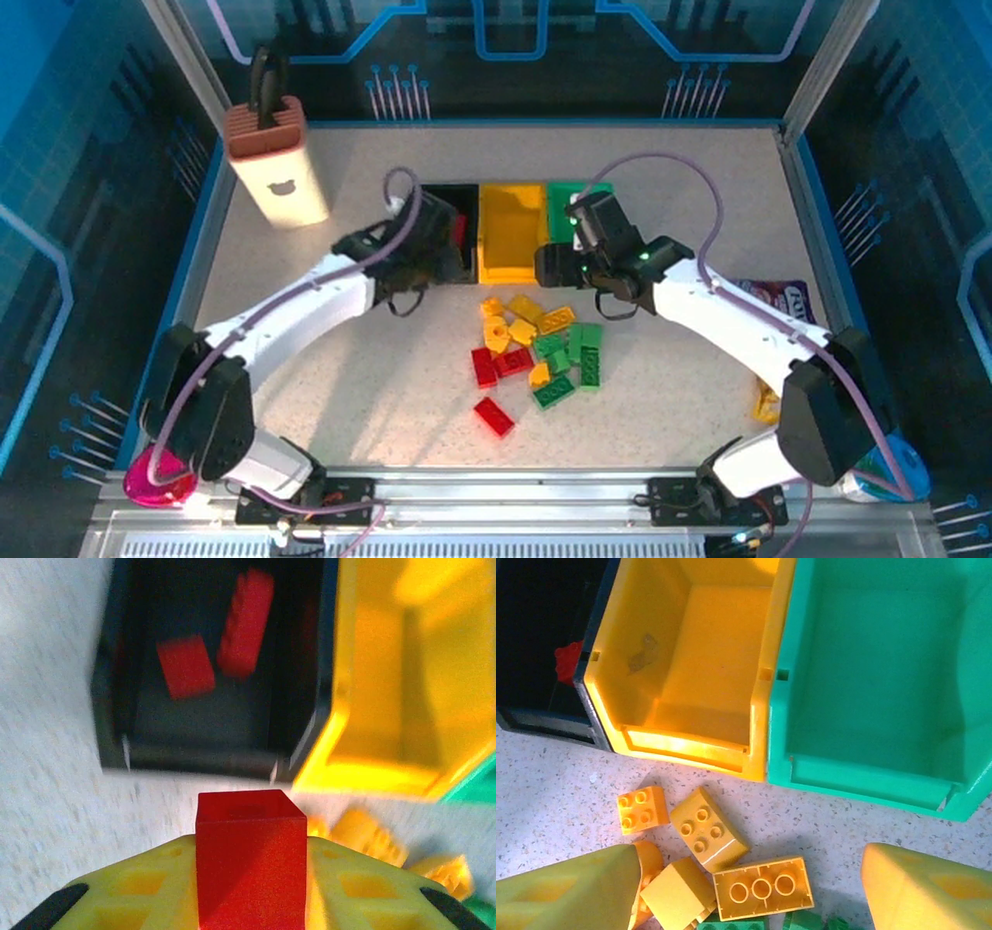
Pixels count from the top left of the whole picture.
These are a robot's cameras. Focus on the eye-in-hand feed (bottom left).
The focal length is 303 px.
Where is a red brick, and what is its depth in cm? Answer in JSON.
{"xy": [249, 857], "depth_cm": 7.6}
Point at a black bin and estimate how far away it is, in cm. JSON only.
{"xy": [112, 705], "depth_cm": 14.8}
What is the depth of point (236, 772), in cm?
19.2
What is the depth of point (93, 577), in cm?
21.5
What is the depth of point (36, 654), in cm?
20.1
